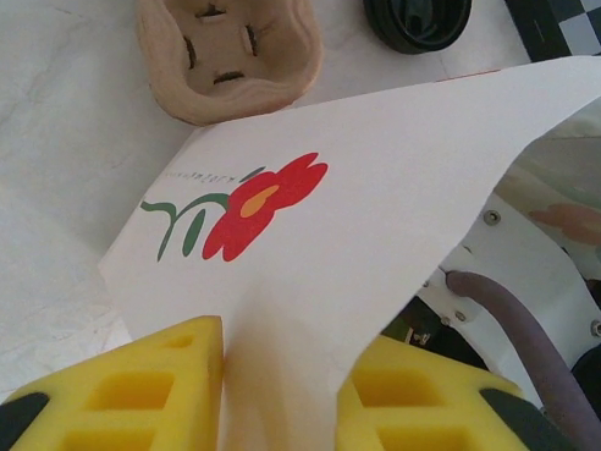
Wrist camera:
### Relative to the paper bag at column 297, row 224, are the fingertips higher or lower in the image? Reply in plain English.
In the image, the fingertips appear lower than the paper bag at column 297, row 224.

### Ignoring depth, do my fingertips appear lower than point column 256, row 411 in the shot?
No.

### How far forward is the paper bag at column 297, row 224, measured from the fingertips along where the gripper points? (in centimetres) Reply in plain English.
The paper bag at column 297, row 224 lies ahead of the gripper tips, along the gripper axis, by 2.1 cm.

